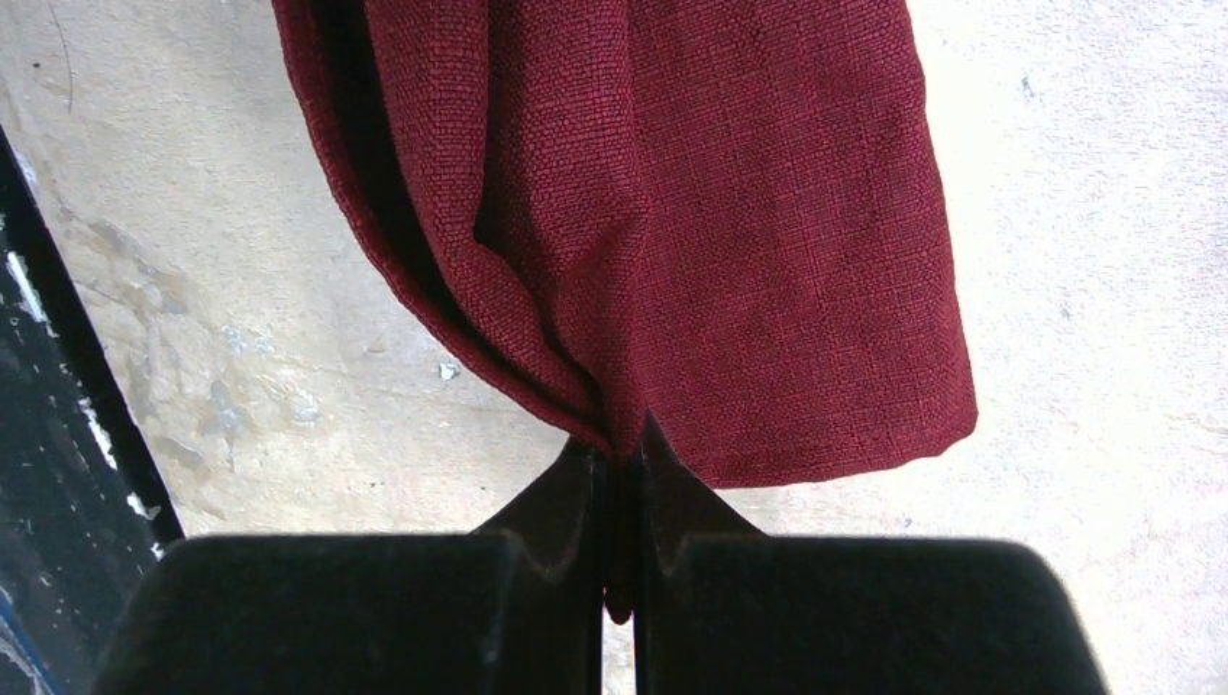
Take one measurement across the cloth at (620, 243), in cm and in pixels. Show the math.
True size ≈ 12.4 cm
Edge pixels: (361, 243), (949, 243)
Size in pixels = 949 - 361 = 588 px
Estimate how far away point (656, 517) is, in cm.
8.3
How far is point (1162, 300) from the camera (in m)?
0.153
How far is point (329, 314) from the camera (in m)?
0.164
